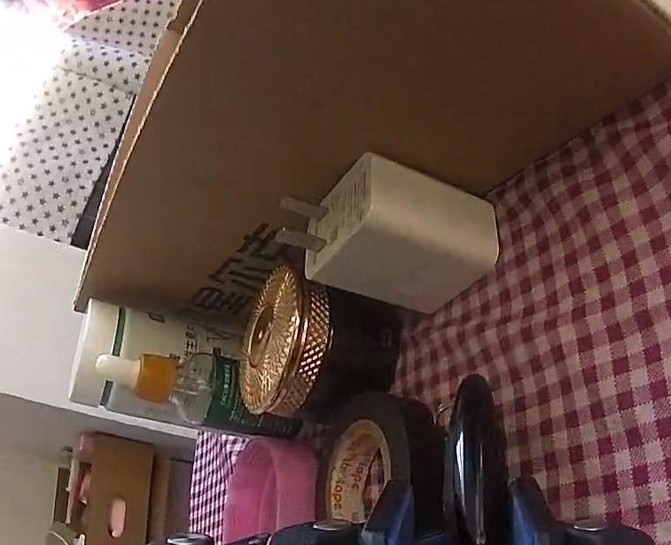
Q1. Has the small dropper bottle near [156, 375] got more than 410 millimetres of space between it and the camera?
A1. no

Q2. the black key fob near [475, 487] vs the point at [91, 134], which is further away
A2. Looks like the point at [91, 134].

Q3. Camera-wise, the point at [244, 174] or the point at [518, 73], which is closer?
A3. The closer one is the point at [518, 73].

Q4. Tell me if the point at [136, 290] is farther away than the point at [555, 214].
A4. yes

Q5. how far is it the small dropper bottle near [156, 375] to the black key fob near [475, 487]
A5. Close to 177 millimetres.

